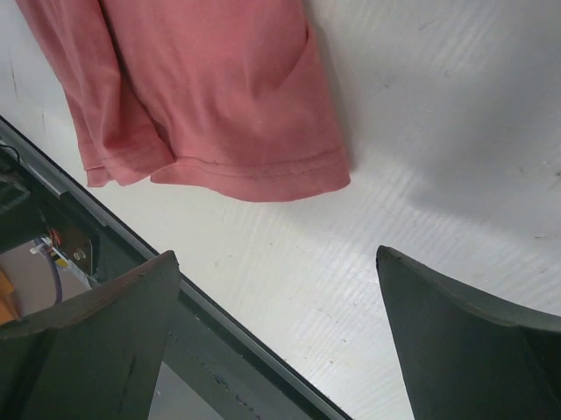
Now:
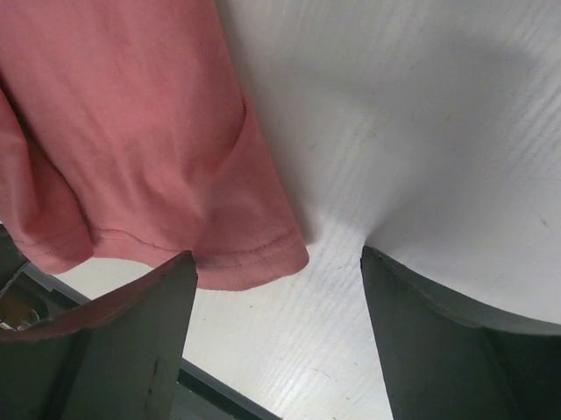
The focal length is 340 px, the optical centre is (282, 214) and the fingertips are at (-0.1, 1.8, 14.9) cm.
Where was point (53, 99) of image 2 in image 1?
[149, 38]
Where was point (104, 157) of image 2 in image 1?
[182, 90]
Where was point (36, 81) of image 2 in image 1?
[138, 23]
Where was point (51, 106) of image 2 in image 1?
[146, 45]
